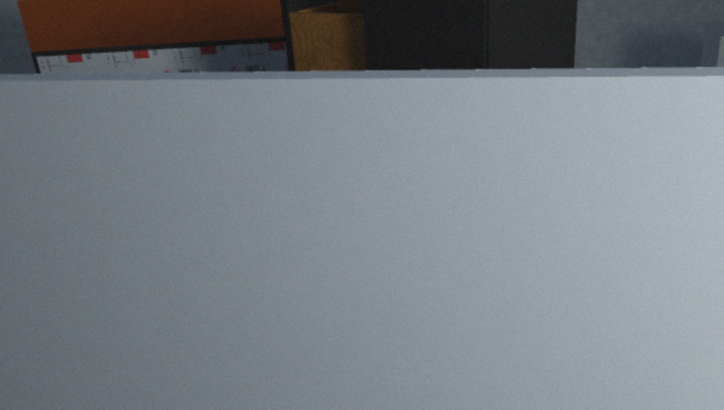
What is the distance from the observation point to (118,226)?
490 millimetres

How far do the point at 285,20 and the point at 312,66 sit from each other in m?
0.07

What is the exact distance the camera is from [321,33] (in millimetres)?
902

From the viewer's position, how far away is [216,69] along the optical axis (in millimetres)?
1273

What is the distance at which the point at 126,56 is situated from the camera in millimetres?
1274

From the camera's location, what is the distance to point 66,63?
128.6 centimetres

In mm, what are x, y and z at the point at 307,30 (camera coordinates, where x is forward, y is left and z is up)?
(914, 74, 236)

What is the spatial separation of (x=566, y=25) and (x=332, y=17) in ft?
1.09

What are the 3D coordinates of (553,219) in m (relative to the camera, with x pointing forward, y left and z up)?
(0.398, -0.114, -0.009)

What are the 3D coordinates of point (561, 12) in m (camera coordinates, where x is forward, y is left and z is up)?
(0.918, -0.275, 0.264)

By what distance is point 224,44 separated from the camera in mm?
1253

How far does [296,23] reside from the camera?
92.1 cm

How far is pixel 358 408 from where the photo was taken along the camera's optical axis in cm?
50.0

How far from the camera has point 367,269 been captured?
1.468 ft
